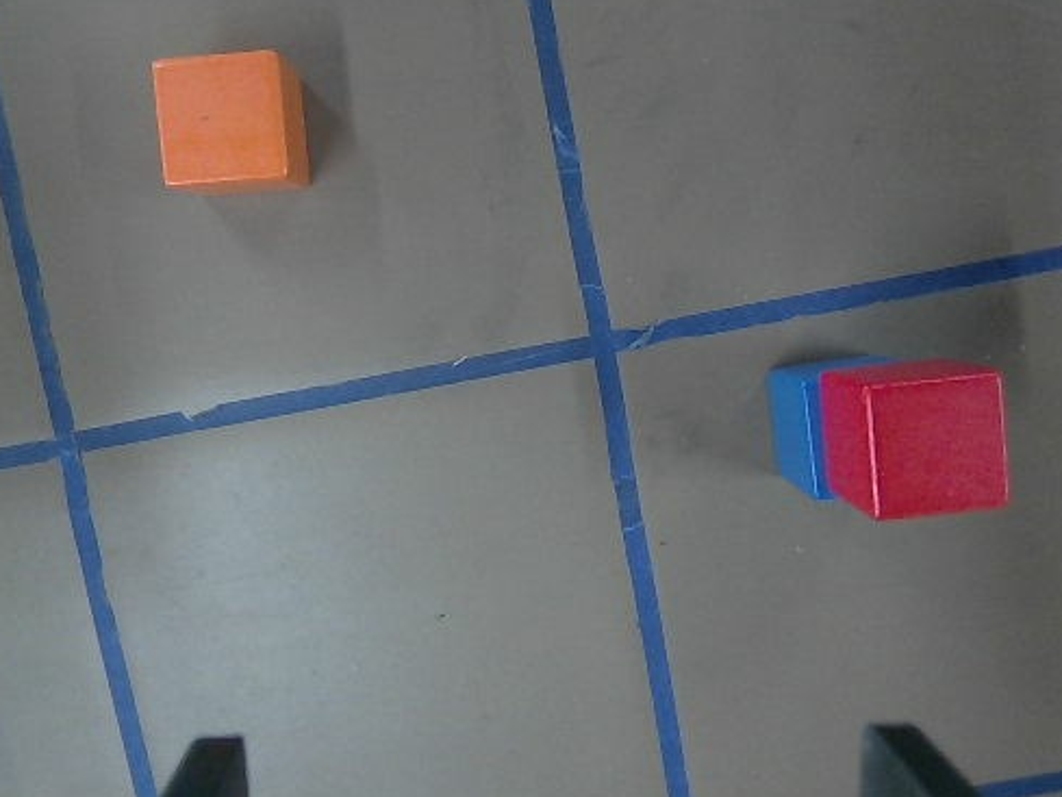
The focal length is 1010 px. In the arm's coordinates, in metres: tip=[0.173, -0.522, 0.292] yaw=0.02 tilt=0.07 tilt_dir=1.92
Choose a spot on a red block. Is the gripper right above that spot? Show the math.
Red block: at (915, 431)
Where the gripper would land: (517, 488)
Error right in the picture: about 0.135 m
Error up in the picture: about 0.031 m
Picture right, in the arm's axes = (cos(yaw), sin(yaw)) = (cos(0.02), sin(0.02)) = (1.000, 0.020)
Picture up, in the arm's axes = (-sin(yaw), cos(yaw)) = (-0.020, 1.000)
Move = error right * picture right + error up * picture up = 0.135 * (1.000, 0.020) + 0.031 * (-0.020, 1.000) = (0.134, 0.034) m
Goal = tip + move = (0.173, -0.522) + (0.134, 0.034) = (0.307, -0.488) m
Length of the move = sqrt(0.134^2 + 0.034^2) = 0.138 m
Lined up (within 0.02 m)? 0.138 >= 0.02, so no
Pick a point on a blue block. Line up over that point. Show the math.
Blue block: at (795, 387)
Where the gripper would land: (517, 488)
Error right in the picture: about 0.111 m
Error up in the picture: about 0.044 m
Picture right, in the arm's axes = (cos(yaw), sin(yaw)) = (cos(0.02), sin(0.02)) = (1.000, 0.020)
Picture up, in the arm's axes = (-sin(yaw), cos(yaw)) = (-0.020, 1.000)
Move = error right * picture right + error up * picture up = 0.111 * (1.000, 0.020) + 0.044 * (-0.020, 1.000) = (0.110, 0.046) m
Goal = tip + move = (0.173, -0.522) + (0.110, 0.046) = (0.283, -0.476) m
Length of the move = sqrt(0.110^2 + 0.046^2) = 0.119 m
Lined up already (within 0.02 m)? 0.119 >= 0.02, so no
